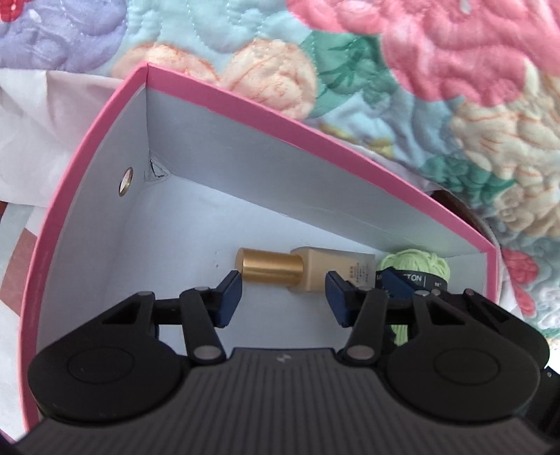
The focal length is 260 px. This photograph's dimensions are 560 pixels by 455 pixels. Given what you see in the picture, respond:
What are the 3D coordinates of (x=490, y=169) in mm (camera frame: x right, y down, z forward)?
(119, -27, 113)

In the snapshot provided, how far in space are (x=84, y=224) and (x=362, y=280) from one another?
0.188 meters

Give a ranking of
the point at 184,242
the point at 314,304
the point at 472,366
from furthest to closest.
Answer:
the point at 314,304 > the point at 184,242 > the point at 472,366

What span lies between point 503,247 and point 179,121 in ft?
0.849

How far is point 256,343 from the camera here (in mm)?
183

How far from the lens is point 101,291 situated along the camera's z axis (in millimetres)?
137

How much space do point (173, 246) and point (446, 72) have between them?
0.199 metres

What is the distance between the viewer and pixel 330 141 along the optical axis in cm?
11.7

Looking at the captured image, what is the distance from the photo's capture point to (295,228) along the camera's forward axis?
216 millimetres

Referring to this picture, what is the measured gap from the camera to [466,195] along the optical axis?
0.481 feet

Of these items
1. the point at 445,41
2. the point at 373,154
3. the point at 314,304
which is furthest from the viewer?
the point at 314,304

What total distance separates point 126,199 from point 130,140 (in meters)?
0.051

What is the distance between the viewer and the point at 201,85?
0.097 m

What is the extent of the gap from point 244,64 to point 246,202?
11.2 cm

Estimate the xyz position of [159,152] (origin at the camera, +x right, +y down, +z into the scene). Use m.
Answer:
(-0.080, -0.042, 0.155)

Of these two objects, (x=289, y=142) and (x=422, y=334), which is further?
(x=289, y=142)

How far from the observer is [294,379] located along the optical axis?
0.051 metres

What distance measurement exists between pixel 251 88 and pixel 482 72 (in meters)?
0.116

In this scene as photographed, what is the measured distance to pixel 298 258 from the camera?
0.187 metres

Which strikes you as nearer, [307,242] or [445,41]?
[445,41]

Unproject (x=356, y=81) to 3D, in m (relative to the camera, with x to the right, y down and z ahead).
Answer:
(0.039, -0.071, 0.121)

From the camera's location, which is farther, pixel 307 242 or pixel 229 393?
pixel 307 242

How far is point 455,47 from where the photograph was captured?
0.261 feet
